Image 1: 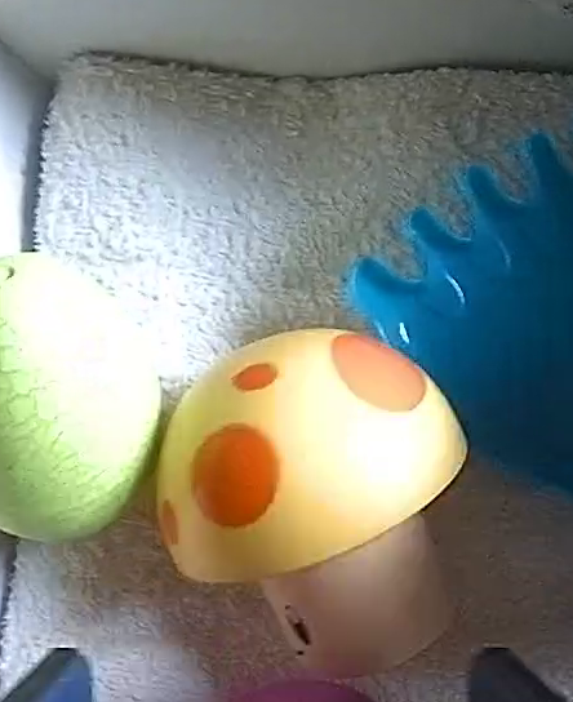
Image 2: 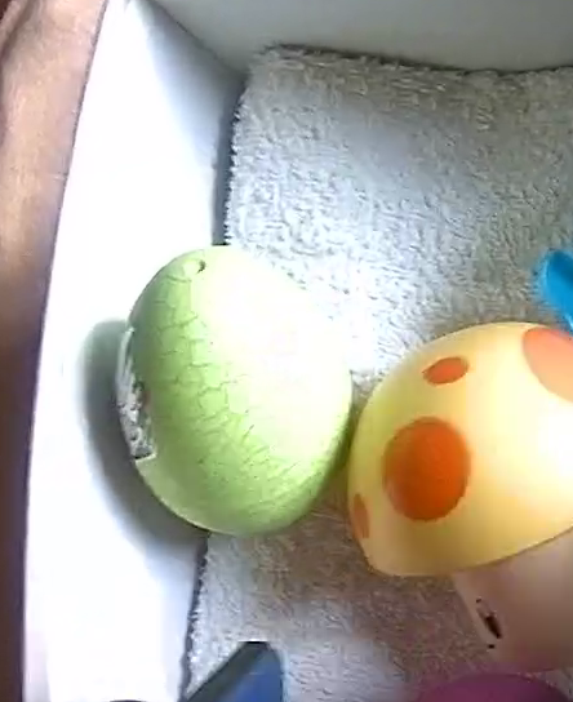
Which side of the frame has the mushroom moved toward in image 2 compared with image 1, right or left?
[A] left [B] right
[B]
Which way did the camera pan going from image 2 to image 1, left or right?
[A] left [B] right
[B]
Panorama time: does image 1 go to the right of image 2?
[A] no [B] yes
[B]
